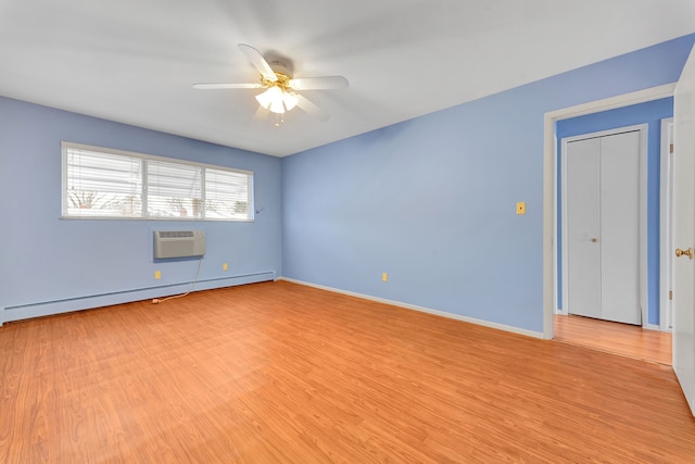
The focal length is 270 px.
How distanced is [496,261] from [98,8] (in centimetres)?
373

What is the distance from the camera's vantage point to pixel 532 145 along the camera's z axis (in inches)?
102

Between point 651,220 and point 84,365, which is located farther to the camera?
point 651,220

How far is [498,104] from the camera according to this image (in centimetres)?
279

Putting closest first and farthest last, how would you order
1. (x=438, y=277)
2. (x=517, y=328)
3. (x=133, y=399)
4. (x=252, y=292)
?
(x=133, y=399)
(x=517, y=328)
(x=438, y=277)
(x=252, y=292)

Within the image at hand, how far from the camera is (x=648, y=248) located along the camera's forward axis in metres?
2.81

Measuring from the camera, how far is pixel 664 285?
107 inches

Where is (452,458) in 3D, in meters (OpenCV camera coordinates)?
(0.48, 1.03, 1.24)

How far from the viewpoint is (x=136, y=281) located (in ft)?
12.4

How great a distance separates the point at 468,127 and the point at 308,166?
2.81 meters

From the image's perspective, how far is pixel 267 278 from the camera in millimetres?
5316

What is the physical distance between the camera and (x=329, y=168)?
180 inches

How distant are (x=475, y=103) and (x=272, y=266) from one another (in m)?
4.29

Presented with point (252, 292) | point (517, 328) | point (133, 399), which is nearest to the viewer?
point (133, 399)

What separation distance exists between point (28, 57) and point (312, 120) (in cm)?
251

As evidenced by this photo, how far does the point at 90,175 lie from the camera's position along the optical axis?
3465 millimetres

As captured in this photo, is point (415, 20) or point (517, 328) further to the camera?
point (517, 328)

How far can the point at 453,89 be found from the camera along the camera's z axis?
8.96 feet

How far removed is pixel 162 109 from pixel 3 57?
1.17 m

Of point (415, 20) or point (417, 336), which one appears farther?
point (417, 336)

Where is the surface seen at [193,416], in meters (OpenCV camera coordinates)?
(-0.86, 1.03, 1.51)

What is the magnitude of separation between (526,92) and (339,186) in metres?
2.65

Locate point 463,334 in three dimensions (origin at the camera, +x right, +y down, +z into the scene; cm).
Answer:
(114, 101, 269)
